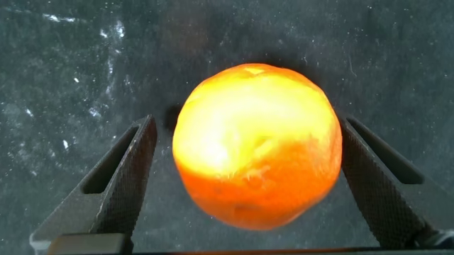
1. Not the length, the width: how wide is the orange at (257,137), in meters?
approximately 0.061m
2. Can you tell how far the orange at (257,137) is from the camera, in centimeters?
approximately 7.0cm
